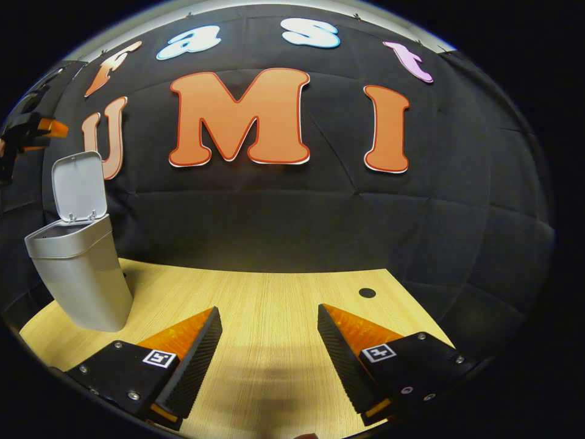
Measured from the camera, the surface at [361, 115] is 41.5 cm away.
Measured from the camera, the wooden table located at [261, 299] is 45.9 cm away.
Measured from the camera, the surface at [284, 284] is 52.9 cm away.
Measured from the camera, the surface at [232, 203] is 47.1 cm away.
